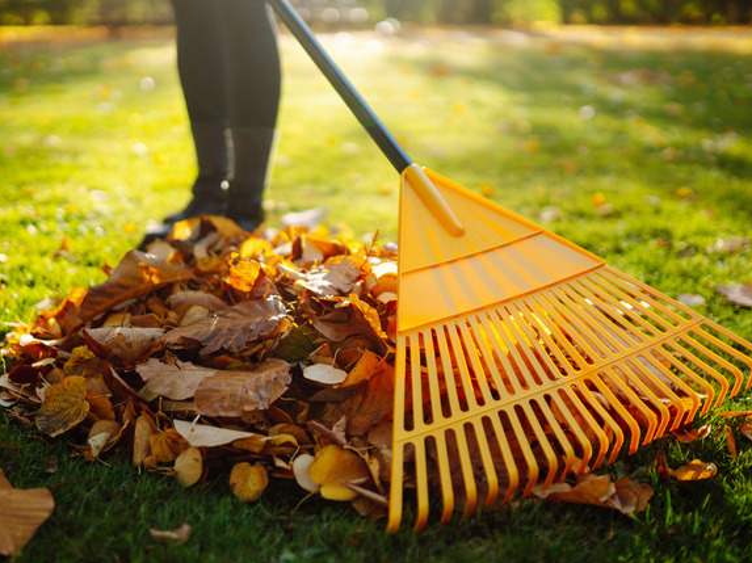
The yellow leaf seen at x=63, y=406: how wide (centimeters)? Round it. 6 centimeters
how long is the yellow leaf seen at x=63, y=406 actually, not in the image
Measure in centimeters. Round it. 9 centimeters
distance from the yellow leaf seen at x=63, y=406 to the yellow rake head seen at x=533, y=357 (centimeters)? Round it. 62 centimeters
